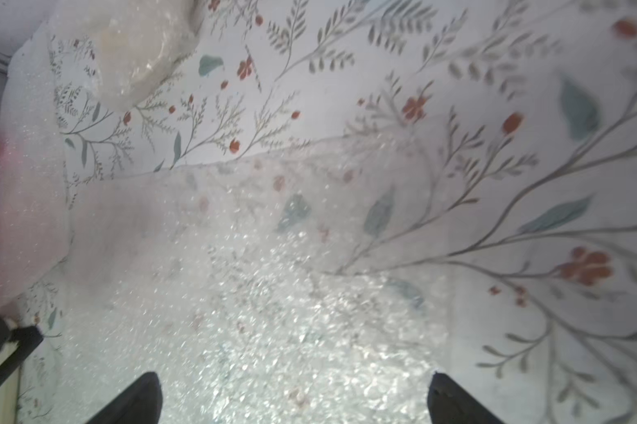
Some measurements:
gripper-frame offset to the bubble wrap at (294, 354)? left by 0.002 m, down by 0.064 m, forward by 0.071 m
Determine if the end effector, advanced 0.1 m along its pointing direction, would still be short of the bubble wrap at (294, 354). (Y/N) N
